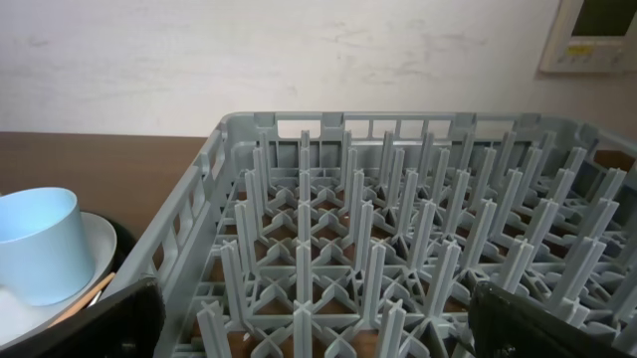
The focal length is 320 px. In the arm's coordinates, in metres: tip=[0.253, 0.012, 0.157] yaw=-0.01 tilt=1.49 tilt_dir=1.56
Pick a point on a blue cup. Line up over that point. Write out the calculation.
Blue cup: pixel (47, 263)
Where the gripper would land: below the image
Offset right in the image: about -0.215 m
Offset up in the image: about 0.124 m
Image right, in the arm's axes = (cos(yaw), sin(yaw)) = (cos(-0.01), sin(-0.01)) = (1.000, -0.010)
Image up, in the arm's axes = (-sin(yaw), cos(yaw)) = (0.010, 1.000)
Move = offset right * image right + offset up * image up = -0.215 * (1.000, -0.010) + 0.124 * (0.010, 1.000) = (-0.214, 0.126) m
New position = tip + move = (0.253, 0.012) + (-0.214, 0.126) = (0.039, 0.138) m
Length of the move = sqrt((-0.214)^2 + 0.126^2) = 0.248 m
Lined up before the move (within 0.02 m)? 0.248 >= 0.02, so no
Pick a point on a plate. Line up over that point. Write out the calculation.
Plate: pixel (25, 321)
Where the gripper would land: below the image
Offset right in the image: about -0.245 m
Offset up in the image: about 0.110 m
Image right, in the arm's axes = (cos(yaw), sin(yaw)) = (cos(-0.01), sin(-0.01)) = (1.000, -0.010)
Image up, in the arm's axes = (-sin(yaw), cos(yaw)) = (0.010, 1.000)
Move = offset right * image right + offset up * image up = -0.245 * (1.000, -0.010) + 0.110 * (0.010, 1.000) = (-0.244, 0.112) m
New position = tip + move = (0.253, 0.012) + (-0.244, 0.112) = (0.009, 0.124) m
Length of the move = sqrt((-0.244)^2 + 0.112^2) = 0.268 m
Lined up before the move (within 0.02 m)? 0.268 >= 0.02, so no
